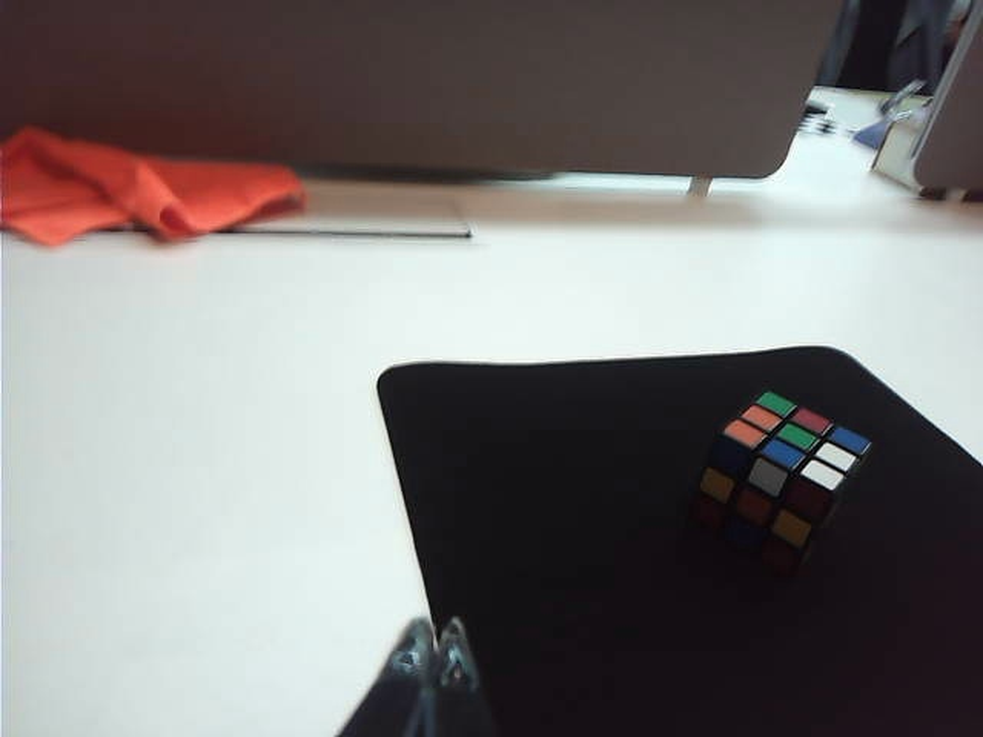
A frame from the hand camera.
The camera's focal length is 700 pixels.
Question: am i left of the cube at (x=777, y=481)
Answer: Yes.

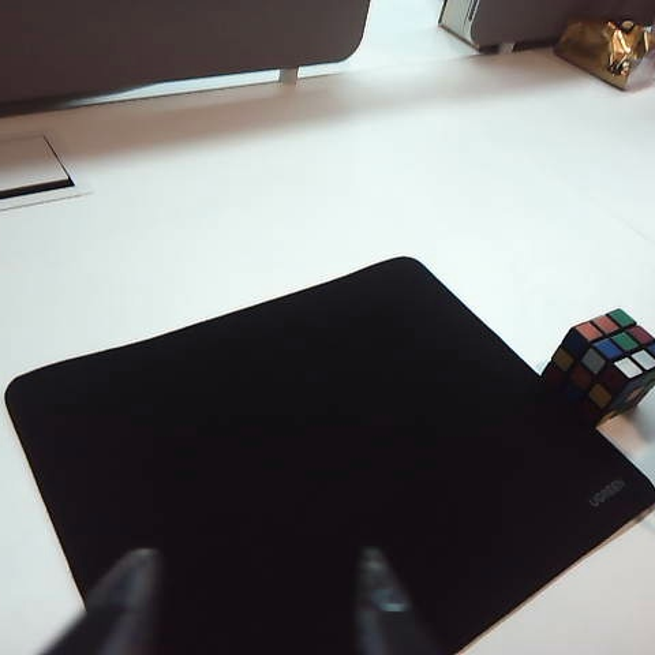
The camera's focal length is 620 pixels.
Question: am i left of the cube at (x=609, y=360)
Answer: Yes.

